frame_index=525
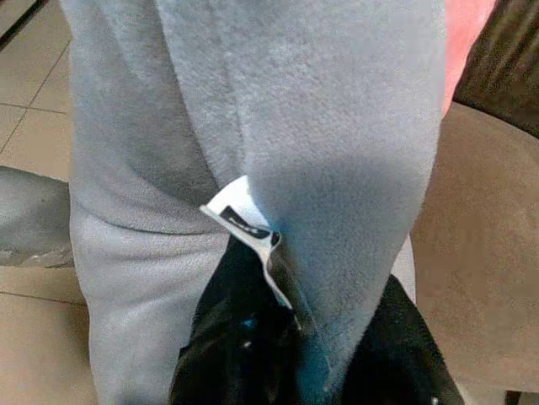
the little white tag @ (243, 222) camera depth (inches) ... 2.6
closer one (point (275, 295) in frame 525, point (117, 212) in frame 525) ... point (275, 295) in frame 525
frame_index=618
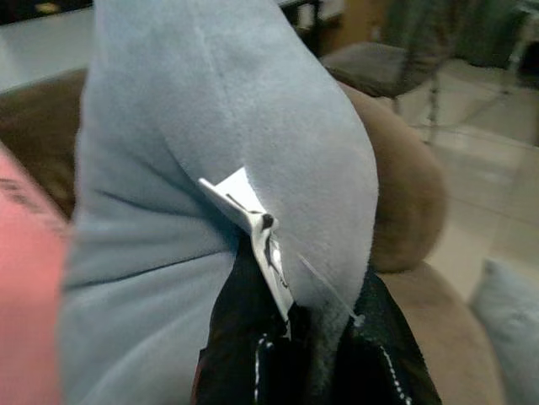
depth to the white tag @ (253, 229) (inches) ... 2.7
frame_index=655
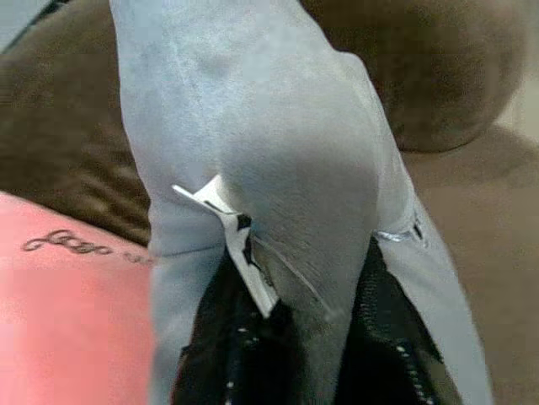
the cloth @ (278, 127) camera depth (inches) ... 2.7
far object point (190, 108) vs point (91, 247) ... point (91, 247)
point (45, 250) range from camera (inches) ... 11.0
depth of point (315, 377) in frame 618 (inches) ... 2.4
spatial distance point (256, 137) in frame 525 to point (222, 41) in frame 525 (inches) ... 0.7
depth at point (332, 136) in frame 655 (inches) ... 2.8
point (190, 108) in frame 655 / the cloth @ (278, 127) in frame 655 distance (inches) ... 0.9
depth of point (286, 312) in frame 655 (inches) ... 2.4
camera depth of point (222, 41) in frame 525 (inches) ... 2.3
